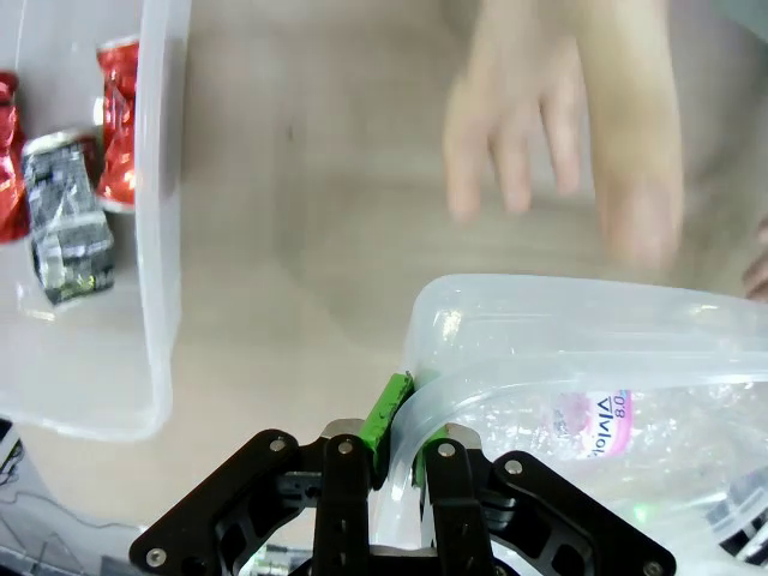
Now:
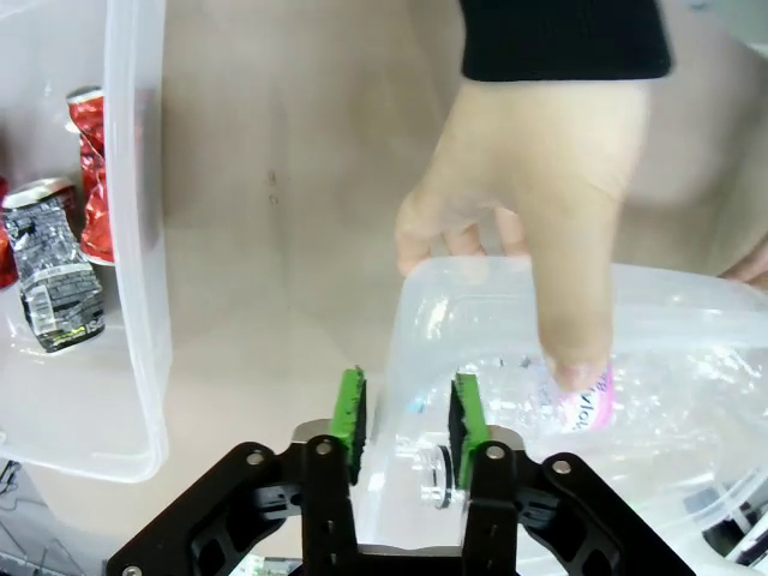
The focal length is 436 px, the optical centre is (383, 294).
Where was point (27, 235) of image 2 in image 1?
[44, 184]
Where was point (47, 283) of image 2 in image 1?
[60, 235]
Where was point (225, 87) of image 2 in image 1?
[247, 45]
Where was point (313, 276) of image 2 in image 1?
[327, 234]
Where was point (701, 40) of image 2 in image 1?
[702, 19]
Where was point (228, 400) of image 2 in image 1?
[236, 364]
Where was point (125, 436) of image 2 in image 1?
[129, 393]
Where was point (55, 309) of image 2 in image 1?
[66, 261]
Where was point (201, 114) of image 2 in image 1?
[222, 71]
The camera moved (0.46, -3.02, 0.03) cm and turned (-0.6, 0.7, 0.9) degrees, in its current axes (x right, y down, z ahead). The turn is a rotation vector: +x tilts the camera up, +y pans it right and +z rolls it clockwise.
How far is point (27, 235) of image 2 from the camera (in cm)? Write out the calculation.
Same point in image 1: (44, 184)
Lens distortion: too large to triangulate
Depth by eye ≈ 19.5 cm
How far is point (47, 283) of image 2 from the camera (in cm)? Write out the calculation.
Same point in image 1: (60, 235)
Lens distortion: too large to triangulate
Depth by eye ≈ 21.7 cm
